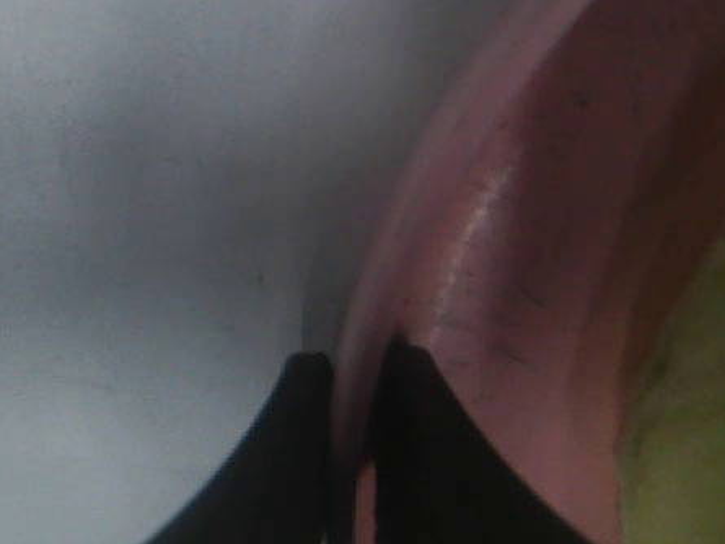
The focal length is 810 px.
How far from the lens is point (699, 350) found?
119mm

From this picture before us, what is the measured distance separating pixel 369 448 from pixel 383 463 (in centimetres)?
1.2

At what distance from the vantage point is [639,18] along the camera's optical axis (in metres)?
0.104

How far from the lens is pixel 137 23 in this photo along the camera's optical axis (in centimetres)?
10.3

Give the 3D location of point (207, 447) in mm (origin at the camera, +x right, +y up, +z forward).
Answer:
(-26, -29, 139)

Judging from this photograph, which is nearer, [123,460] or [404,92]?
[404,92]

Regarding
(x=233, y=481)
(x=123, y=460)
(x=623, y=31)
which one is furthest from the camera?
(x=123, y=460)

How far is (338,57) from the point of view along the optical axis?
0.357ft

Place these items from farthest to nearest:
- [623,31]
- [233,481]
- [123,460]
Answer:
[123,460], [623,31], [233,481]

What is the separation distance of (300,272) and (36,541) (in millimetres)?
67

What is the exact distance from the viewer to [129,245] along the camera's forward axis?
0.388 ft

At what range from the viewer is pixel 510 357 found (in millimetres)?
123

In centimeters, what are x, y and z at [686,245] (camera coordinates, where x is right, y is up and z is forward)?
(4.7, 0.4, 11.9)

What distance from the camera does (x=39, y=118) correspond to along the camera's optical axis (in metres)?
0.107

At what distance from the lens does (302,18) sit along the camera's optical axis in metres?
0.105

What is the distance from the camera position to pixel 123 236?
117 mm

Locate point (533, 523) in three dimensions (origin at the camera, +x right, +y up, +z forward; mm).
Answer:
(15, -23, 77)

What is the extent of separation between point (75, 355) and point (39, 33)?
0.050m

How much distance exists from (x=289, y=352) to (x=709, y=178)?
0.224 ft

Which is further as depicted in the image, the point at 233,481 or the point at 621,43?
the point at 621,43

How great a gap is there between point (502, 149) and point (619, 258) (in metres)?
0.026

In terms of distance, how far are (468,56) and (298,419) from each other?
5.4 centimetres

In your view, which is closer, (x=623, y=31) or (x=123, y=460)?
(x=623, y=31)
